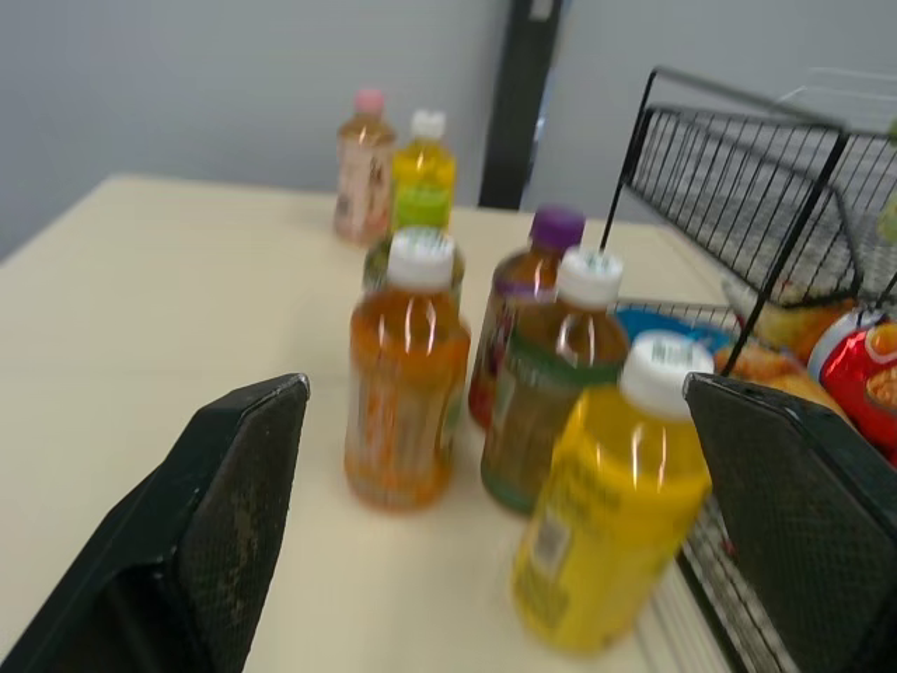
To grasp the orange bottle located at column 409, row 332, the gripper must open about 5.7 centimeters.
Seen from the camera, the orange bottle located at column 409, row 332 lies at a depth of 26.0 centimeters.
